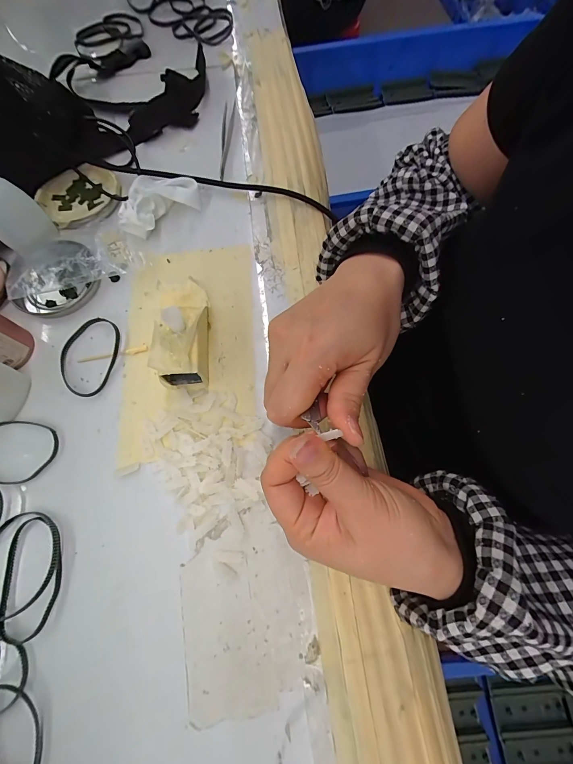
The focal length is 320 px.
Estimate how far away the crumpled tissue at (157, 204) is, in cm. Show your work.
Edges: (118, 223), (195, 181)
True size across the line of sight ≈ 8.6 cm
Size in pixels = √((195 - 118)² + (223 - 181)²) = 88 px
Distance = focal length · true size / size in pixels = 320 · 8.6 / 88 = 31.3 cm
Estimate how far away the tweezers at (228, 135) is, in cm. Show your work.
Edges: (233, 101), (223, 179)
True size across the line of sight ≈ 8.8 cm
Size in pixels = √((233 - 223)² + (179 - 101)²) = 79 px
Distance = focal length · true size / size in pixels = 320 · 8.8 / 79 = 35.6 cm
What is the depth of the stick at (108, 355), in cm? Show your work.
Edges: (79, 363), (148, 347)
True size across the line of sight ≈ 6.0 cm
Size in pixels = √((148 - 79)² + (363 - 347)²) = 71 px
Distance = focal length · true size / size in pixels = 320 · 6.0 / 71 = 27.0 cm
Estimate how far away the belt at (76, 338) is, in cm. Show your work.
Edges: (90, 319), (90, 397)
True size across the line of sight ≈ 6.7 cm
Size in pixels = 397 - 319 = 78 px
Distance = focal length · true size / size in pixels = 320 · 6.7 / 78 = 27.5 cm
